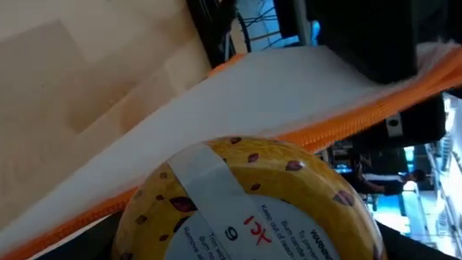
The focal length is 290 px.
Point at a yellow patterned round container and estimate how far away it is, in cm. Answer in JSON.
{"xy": [249, 240], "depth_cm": 5.7}
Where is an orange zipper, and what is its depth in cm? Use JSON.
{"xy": [458, 69], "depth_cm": 11.1}
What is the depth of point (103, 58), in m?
0.278
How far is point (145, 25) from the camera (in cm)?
33.6
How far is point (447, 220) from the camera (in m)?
3.681
